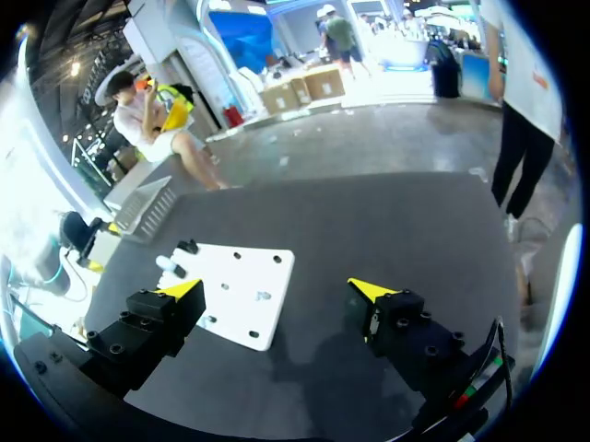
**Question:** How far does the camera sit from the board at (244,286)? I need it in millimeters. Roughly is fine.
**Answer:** 288mm.

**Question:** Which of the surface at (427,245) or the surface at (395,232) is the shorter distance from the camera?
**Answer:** The surface at (427,245).

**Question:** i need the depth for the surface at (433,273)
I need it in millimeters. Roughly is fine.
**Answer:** 190mm.

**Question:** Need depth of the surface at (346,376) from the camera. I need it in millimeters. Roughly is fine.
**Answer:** 159mm.

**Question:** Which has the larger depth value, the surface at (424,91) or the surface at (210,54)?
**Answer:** The surface at (210,54).

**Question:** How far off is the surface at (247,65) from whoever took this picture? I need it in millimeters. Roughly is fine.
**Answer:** 2809mm.

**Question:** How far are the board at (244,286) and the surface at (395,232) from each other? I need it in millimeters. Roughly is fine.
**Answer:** 244mm.

